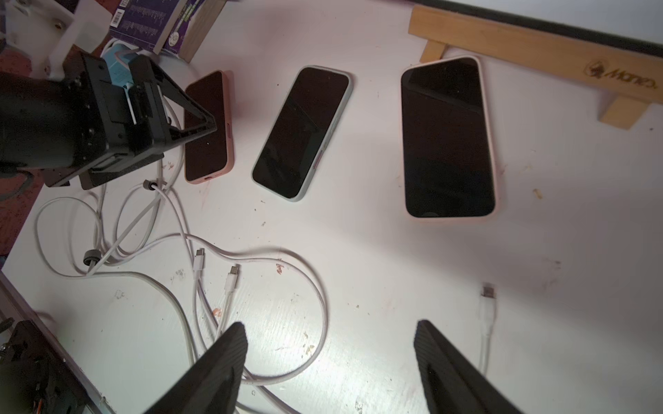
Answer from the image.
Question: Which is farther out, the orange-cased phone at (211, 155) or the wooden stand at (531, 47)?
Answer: The orange-cased phone

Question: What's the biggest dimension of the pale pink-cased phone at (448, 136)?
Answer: About 15.2 cm

